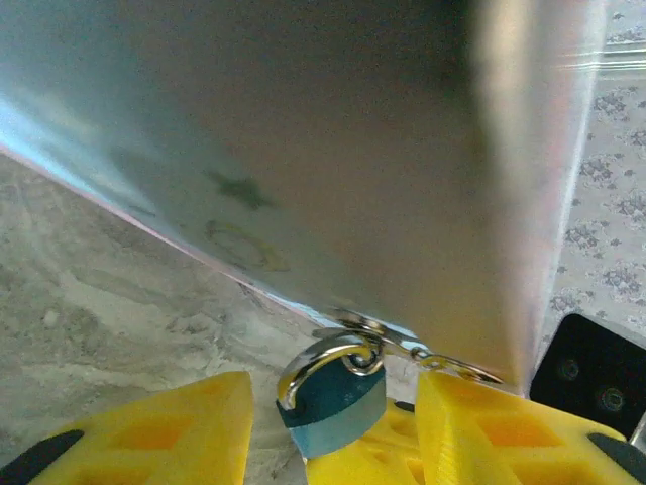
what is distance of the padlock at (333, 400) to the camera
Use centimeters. approx. 9.3 centimeters
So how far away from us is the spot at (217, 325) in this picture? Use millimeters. approx. 108 millimeters
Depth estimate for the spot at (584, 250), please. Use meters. approx. 0.640 meters
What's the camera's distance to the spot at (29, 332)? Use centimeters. approx. 6.9 centimeters
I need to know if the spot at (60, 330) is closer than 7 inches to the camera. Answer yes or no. yes
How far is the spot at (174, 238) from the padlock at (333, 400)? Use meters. approx. 0.053 meters
